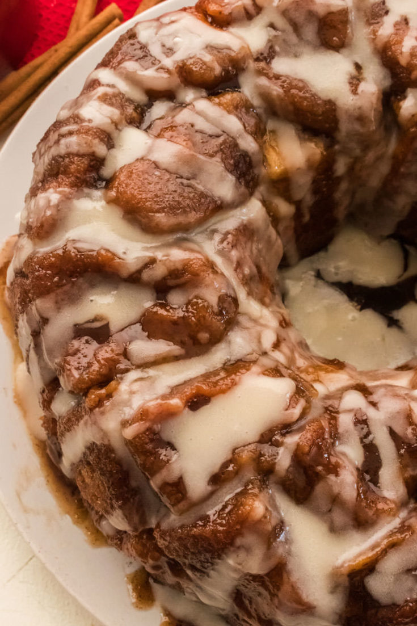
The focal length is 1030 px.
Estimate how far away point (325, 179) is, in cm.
43.3
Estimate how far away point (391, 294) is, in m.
0.474
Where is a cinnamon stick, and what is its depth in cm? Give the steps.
Position in the image: (94, 41)
Opposite edges: (60, 70), (119, 19)
Span in the image = √((119 - 60)² + (70 - 19)²) = 78 px
True span ≈ 4.0 cm
Depth = focal length × true span / span in the image = 1030 × 4.0 / 78 = 52.8 cm
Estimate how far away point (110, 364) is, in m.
0.378
